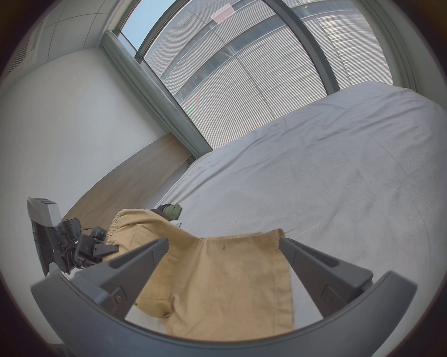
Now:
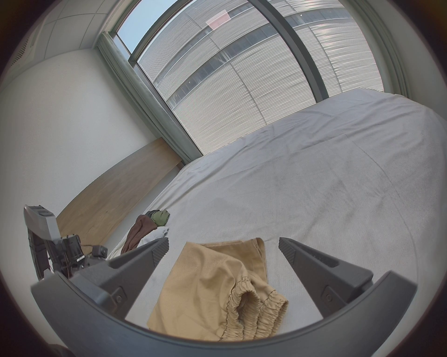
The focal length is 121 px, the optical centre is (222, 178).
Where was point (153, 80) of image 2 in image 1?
[160, 76]
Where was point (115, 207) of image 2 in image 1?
[126, 202]
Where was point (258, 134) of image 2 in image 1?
[269, 127]
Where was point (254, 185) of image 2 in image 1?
[270, 177]
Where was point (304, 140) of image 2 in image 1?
[318, 132]
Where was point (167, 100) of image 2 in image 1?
[174, 95]
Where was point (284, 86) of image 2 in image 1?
[294, 79]
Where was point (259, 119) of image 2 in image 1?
[267, 113]
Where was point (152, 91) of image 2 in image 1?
[160, 87]
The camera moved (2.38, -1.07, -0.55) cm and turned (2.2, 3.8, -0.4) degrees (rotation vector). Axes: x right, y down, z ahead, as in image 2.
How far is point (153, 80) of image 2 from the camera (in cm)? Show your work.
Match in image 1: (160, 76)
Lens distortion: too large to triangulate
Estimated depth ≈ 108.7 cm
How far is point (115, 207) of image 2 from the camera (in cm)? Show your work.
Match in image 1: (126, 202)
Lens distortion: too large to triangulate
Estimated depth ≈ 74.3 cm
